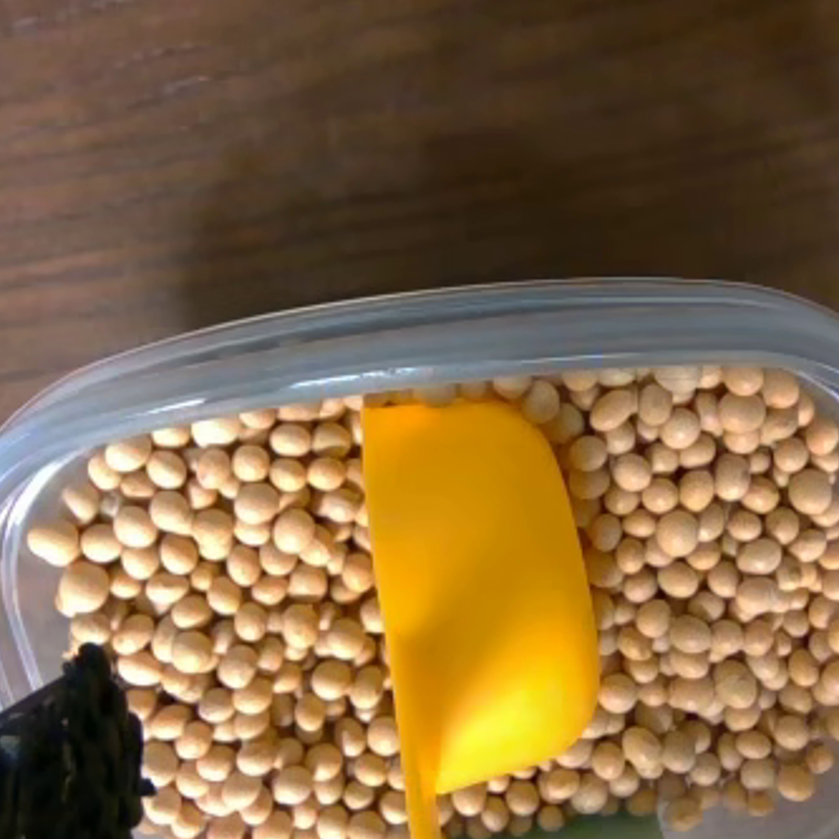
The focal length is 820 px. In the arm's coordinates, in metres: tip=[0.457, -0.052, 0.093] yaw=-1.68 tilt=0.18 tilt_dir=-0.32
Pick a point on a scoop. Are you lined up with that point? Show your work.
Scoop: at (474, 532)
Going straight down, the gripper lands at: (505, 573)
Error right in the image ≈ -0.005 m
Error up in the image ≈ 0.007 m
Image right, in the arm's axes = (cos(yaw), sin(yaw)) = (cos(-1.68), sin(-1.68)) = (-0.109, -0.994)
Image up, in the arm's axes = (-sin(yaw), cos(yaw)) = (0.994, -0.109)
Move = error right × image right + error up × image up = -0.005 × (-0.109, -0.994) + 0.007 × (0.994, -0.109) = (0.008, 0.004) m
Goal = tip + move = (0.457, -0.052) + (0.008, 0.004) = (0.465, -0.048) m
Length of the move = √(0.008² + 0.004²) = 0.009 m
Lined up (within 0.02 m)? 0.009 < 0.02, so yes
